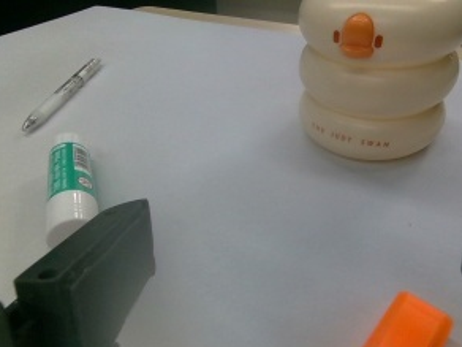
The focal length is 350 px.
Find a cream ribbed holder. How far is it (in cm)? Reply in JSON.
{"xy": [378, 57], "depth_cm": 17.9}
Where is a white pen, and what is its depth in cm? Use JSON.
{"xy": [51, 105], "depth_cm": 31.4}
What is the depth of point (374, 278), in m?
0.17
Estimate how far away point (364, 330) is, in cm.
14.7
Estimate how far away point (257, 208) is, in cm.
20.7
